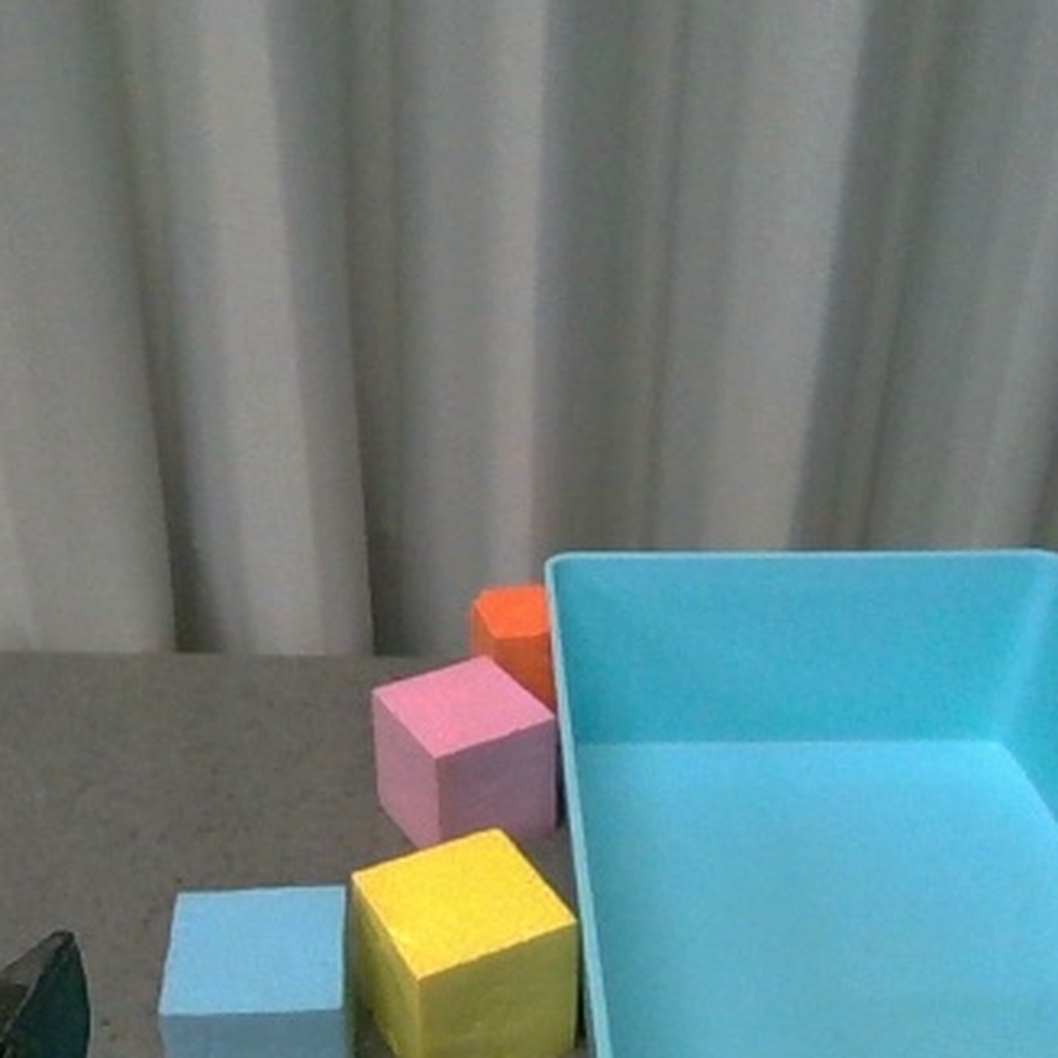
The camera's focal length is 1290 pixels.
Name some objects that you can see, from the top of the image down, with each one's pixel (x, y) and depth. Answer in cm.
1. orange cube: [508, 624]; 62.0 cm
2. pink cube: [459, 749]; 52.5 cm

